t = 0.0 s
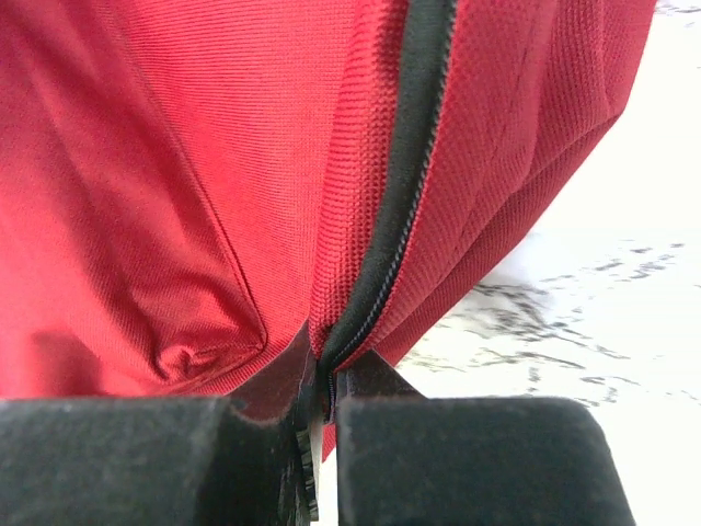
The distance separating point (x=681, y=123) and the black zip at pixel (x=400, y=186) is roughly 0.103 m.
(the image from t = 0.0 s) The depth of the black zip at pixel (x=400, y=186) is 0.085 m.
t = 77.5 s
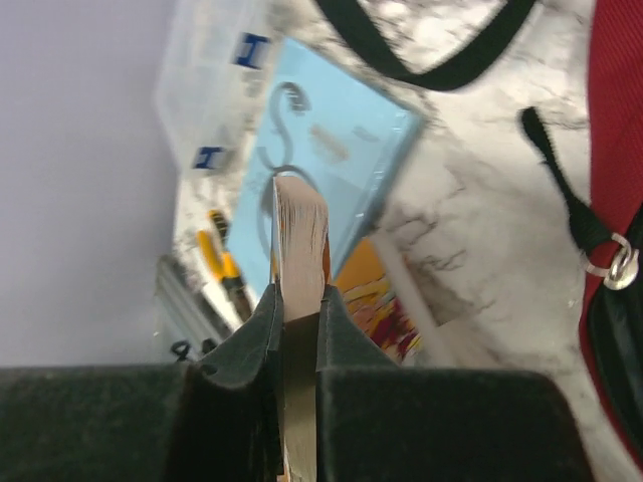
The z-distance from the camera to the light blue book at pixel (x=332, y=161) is 0.280 m.
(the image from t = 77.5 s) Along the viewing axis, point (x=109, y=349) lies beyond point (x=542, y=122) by 0.462 m.
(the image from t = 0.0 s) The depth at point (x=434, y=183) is 0.085 m.
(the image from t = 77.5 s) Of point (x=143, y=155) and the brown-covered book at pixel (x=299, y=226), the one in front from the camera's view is the brown-covered book at pixel (x=299, y=226).
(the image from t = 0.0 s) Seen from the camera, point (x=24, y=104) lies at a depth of 0.181 m.
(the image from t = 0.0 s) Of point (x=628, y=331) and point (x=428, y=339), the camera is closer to point (x=628, y=331).
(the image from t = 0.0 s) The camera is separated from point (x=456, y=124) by 0.081 m.
